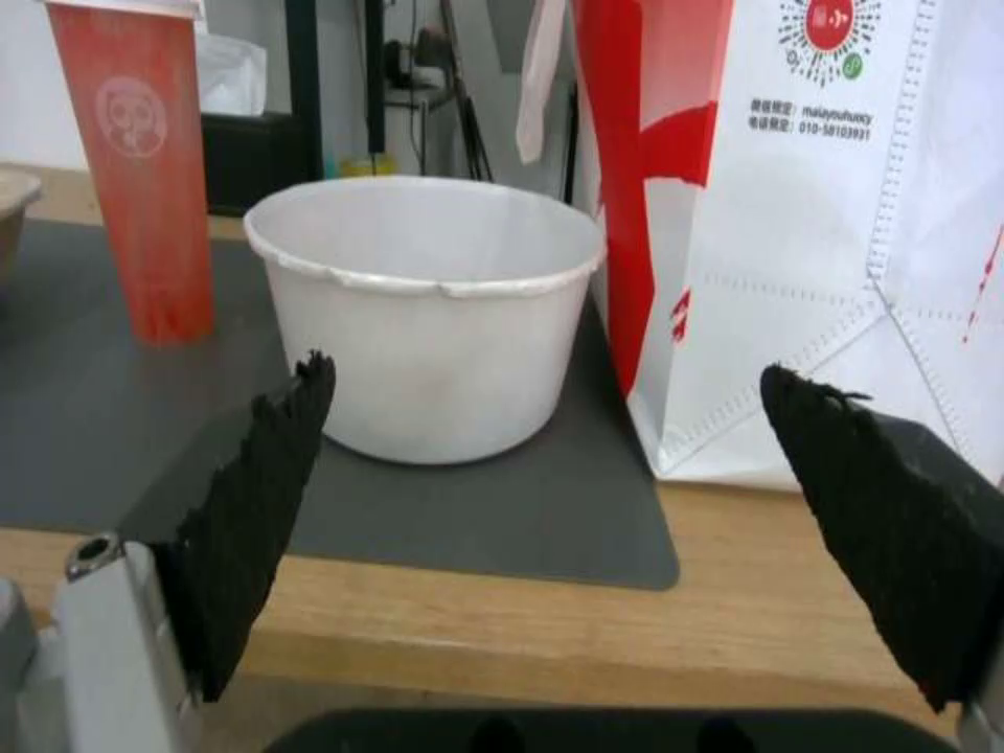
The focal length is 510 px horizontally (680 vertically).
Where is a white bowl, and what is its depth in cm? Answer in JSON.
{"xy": [427, 307], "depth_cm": 25.2}
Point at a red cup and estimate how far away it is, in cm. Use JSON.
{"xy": [137, 177], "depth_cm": 34.3}
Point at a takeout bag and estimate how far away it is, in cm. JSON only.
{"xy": [827, 229], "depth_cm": 25.1}
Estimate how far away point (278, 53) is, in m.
0.940
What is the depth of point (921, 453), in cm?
8.4
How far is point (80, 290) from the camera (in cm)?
47.9
